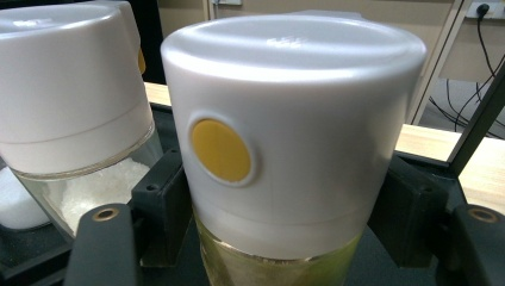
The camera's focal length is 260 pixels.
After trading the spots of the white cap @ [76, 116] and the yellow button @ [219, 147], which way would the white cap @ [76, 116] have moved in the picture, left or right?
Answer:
Right.
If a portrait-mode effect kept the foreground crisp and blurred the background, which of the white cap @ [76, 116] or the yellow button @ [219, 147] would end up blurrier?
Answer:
The white cap.
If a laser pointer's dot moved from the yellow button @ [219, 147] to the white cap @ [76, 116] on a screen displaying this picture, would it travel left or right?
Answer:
Left.
